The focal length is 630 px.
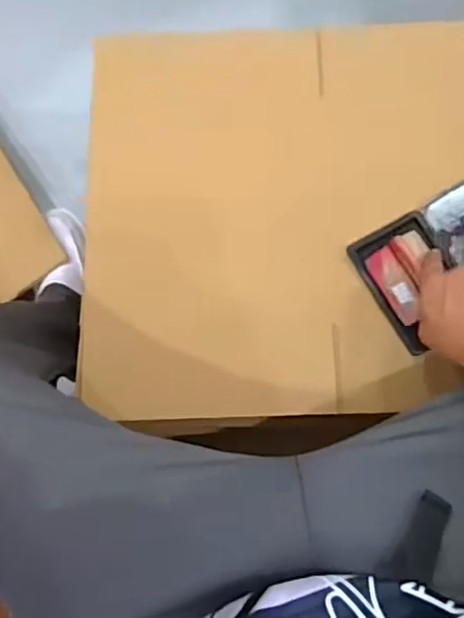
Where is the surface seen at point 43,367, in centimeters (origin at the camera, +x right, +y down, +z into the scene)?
(-19.2, 6.0, 65.6)

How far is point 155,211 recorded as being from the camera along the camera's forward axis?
0.716 meters

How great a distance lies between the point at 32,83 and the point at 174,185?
1.475 meters

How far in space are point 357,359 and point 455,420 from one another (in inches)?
6.40

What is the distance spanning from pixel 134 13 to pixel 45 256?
1115 mm

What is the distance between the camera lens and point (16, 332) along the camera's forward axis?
0.691 metres

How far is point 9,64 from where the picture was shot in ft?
6.373

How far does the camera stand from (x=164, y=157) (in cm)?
72.1

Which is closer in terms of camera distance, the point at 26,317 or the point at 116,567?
the point at 116,567

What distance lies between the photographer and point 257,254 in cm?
72.1

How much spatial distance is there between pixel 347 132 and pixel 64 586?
562 millimetres

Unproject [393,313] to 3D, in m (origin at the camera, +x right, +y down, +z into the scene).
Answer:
(0.177, 0.004, 0.679)

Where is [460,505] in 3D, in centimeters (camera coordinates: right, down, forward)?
(18.1, 15.6, 49.3)

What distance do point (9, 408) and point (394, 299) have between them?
0.404 metres

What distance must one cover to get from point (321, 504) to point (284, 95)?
482 mm

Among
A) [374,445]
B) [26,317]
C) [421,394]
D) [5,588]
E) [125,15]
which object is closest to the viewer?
[5,588]

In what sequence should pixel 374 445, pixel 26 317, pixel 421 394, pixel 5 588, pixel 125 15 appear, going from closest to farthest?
pixel 5 588 < pixel 374 445 < pixel 421 394 < pixel 26 317 < pixel 125 15

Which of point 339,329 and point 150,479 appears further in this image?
point 339,329

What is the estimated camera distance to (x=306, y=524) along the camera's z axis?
0.500 meters

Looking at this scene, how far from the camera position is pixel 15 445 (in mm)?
494

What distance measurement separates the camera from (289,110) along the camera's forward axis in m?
0.749

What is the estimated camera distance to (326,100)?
0.751 metres

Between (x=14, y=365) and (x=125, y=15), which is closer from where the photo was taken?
(x=14, y=365)
